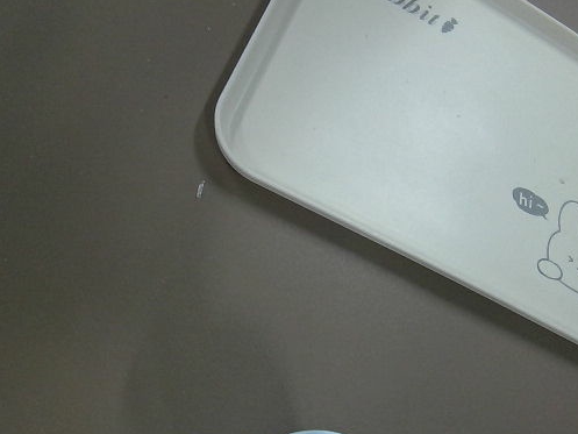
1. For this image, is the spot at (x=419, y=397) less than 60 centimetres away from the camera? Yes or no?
yes
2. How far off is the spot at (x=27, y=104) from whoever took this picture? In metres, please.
0.272 metres
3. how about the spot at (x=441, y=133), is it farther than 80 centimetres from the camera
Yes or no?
no
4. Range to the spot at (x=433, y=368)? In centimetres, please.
29.2 centimetres
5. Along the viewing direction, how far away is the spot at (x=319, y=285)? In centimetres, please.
28.7 centimetres
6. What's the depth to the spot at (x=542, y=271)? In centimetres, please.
33.4 centimetres
